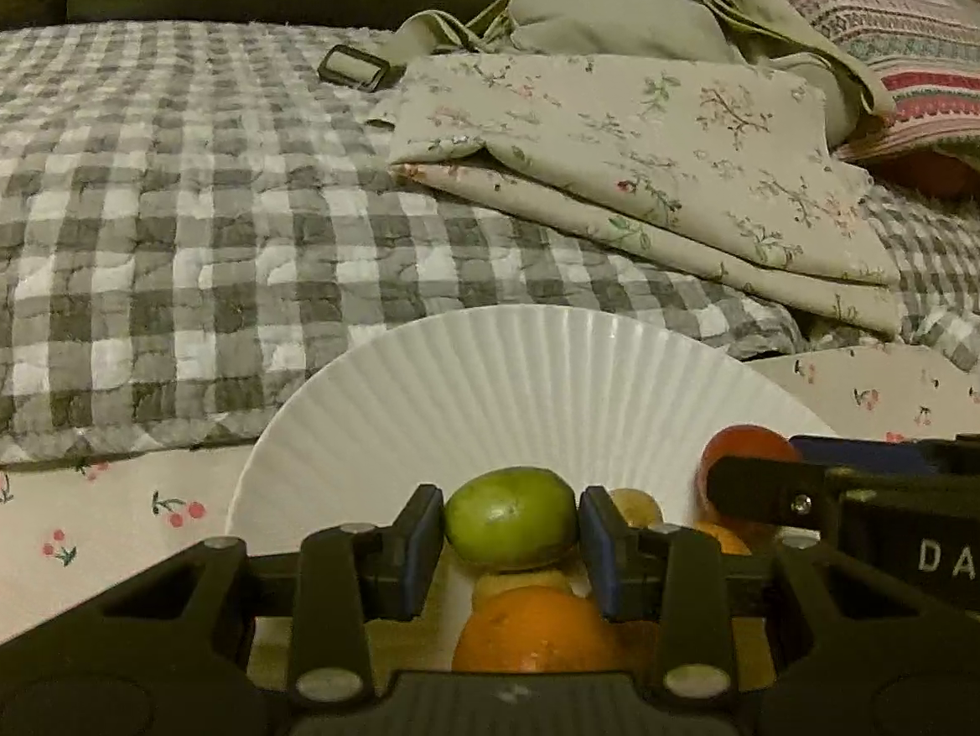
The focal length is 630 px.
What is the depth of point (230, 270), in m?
0.205
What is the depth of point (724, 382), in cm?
23.0
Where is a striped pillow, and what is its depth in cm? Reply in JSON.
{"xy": [956, 90], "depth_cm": 41.3}
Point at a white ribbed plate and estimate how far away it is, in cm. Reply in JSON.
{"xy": [597, 397], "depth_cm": 22.4}
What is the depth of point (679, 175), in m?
0.355
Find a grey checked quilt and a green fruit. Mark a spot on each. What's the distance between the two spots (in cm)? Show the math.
Grey checked quilt: pixel (112, 237), depth ≈ 19.0 cm
Green fruit: pixel (513, 518), depth ≈ 14.2 cm
Difference across the image ≈ 16.6 cm
Depth difference = 19.0 - 14.2 = 4.8 cm
Total distance = sqrt(difference across the image^2 + depth difference^2) = sqrt(16.6^2 + 4.8^2) = 17.3 cm
